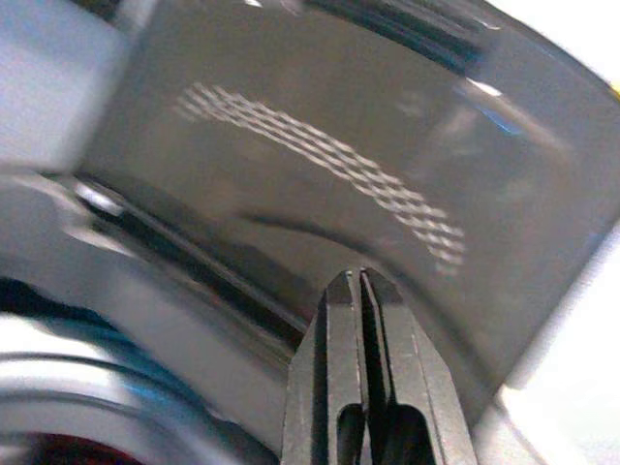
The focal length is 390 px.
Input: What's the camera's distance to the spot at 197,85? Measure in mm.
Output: About 353 mm
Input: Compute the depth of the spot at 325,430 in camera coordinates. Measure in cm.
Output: About 6.5 cm
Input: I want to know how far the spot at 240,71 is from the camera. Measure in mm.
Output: About 342 mm
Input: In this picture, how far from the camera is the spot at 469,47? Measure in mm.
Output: About 293 mm
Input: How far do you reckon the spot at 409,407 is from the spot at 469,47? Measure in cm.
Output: About 29.9 cm
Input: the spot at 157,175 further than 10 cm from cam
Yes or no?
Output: Yes
